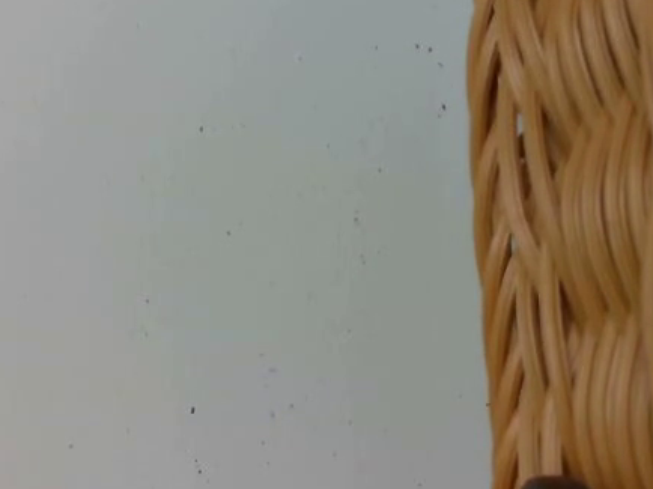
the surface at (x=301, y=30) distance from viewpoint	0.26 m
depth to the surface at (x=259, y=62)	0.25 m
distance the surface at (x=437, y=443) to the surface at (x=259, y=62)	0.11 m
